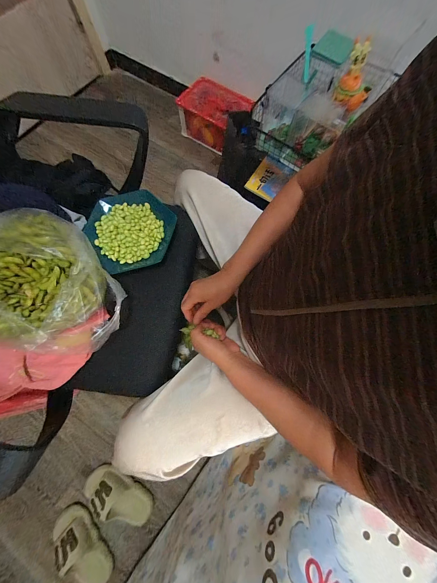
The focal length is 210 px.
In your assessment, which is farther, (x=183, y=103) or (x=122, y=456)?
(x=183, y=103)

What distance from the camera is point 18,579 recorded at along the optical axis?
0.642 m

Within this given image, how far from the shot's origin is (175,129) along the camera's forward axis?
3.570 feet

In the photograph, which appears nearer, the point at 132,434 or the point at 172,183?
the point at 132,434

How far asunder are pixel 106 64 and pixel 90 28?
5.39 inches

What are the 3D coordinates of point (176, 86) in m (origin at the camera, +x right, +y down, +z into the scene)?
(-0.226, -1.103, 1.105)

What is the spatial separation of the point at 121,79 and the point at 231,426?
1.712 metres

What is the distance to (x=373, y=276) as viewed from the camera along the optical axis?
0.190m

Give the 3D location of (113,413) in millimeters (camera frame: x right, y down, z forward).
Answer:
(-386, 447, 756)

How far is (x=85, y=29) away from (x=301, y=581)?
188.0cm

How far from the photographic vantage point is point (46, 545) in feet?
2.157

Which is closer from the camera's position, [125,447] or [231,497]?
[125,447]

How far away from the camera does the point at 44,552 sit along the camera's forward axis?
0.654 metres

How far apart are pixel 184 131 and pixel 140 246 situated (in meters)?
0.954

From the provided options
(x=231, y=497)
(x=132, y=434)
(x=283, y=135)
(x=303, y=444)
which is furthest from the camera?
(x=231, y=497)

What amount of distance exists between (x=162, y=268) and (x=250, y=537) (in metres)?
0.572

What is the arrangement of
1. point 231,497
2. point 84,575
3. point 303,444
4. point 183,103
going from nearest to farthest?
1. point 303,444
2. point 231,497
3. point 84,575
4. point 183,103

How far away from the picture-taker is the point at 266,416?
34.6 cm

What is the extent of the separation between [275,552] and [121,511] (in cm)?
57.8

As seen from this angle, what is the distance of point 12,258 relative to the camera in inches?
15.10

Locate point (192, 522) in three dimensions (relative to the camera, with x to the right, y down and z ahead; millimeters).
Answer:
(-69, 609, 543)

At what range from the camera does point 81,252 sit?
1.308ft

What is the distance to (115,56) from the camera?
1082mm
